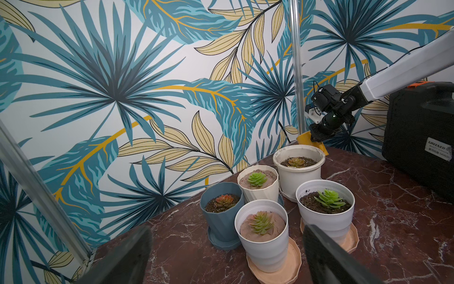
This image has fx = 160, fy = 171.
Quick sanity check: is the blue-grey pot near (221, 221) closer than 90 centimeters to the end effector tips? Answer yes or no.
yes
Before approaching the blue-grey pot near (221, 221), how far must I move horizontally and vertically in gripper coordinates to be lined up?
left: 1.5 centimeters; down: 29.3 centimeters
